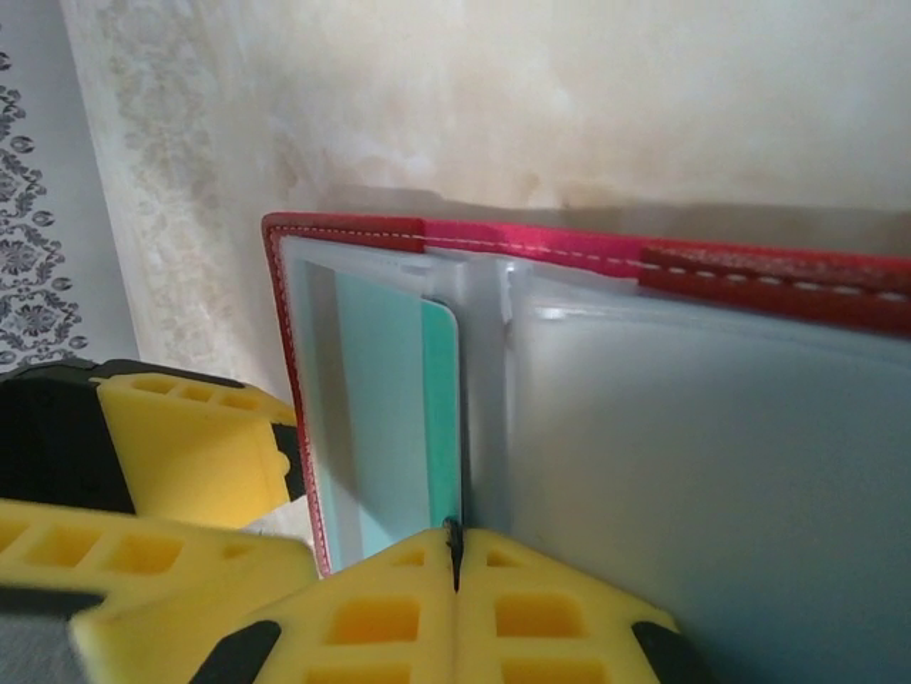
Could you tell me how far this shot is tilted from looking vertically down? 55°
